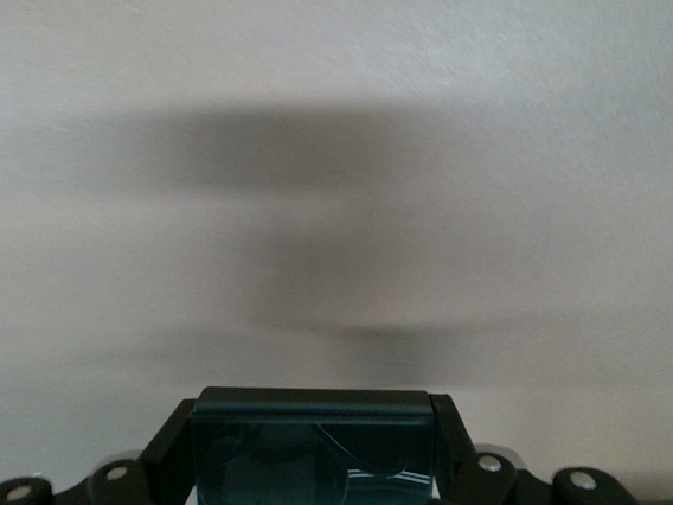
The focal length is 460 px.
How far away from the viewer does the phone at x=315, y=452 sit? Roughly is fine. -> Close to 13cm.
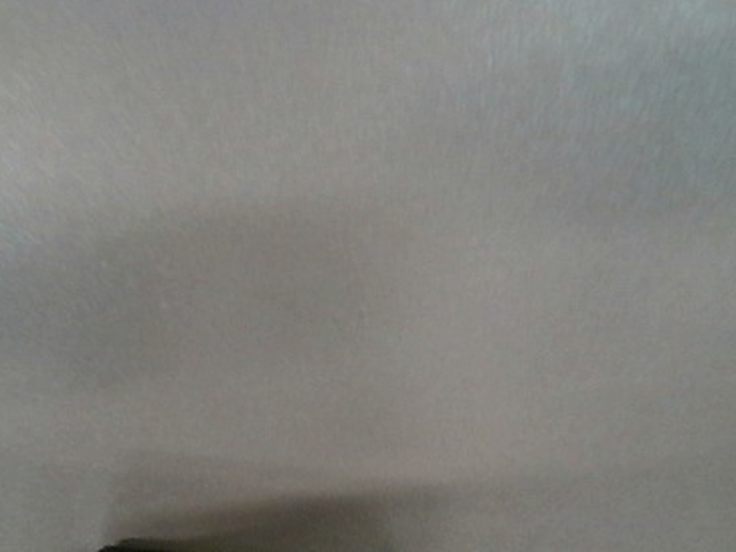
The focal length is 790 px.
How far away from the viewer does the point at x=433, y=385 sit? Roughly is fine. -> Close to 16cm.
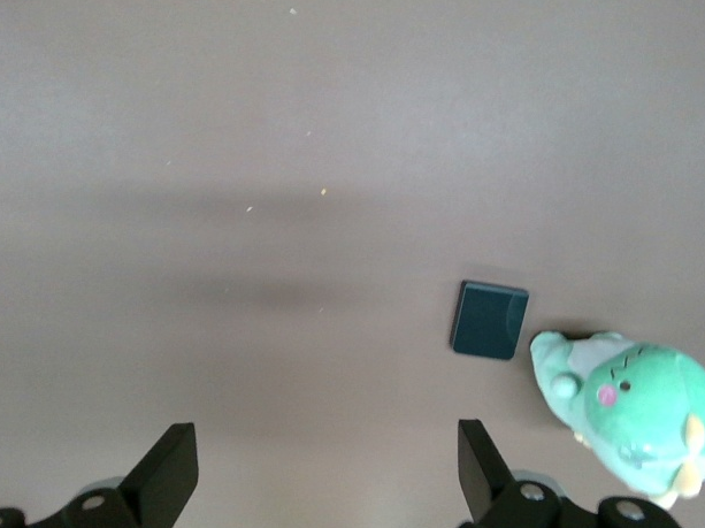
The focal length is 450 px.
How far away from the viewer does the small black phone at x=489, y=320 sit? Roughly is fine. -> Close to 49cm.
